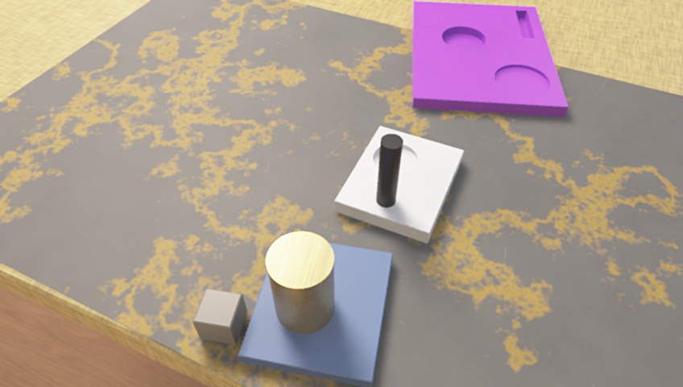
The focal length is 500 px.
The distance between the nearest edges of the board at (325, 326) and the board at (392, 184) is 2.2 cm.
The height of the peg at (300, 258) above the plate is 4.8 cm.
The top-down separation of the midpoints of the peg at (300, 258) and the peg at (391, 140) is 9.3 cm.
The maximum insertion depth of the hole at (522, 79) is 0.3 cm.
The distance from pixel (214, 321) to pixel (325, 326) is 6.0 cm.
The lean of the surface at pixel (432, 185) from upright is 90 deg.
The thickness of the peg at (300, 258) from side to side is 3.4 cm.
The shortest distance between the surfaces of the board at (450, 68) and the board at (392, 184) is 4.5 cm.
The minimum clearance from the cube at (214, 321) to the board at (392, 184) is 9.2 cm.
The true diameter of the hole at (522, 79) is 4.7 cm.
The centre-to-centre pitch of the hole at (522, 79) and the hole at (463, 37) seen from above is 7.7 cm.
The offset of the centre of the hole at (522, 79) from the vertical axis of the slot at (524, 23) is 9.5 cm.
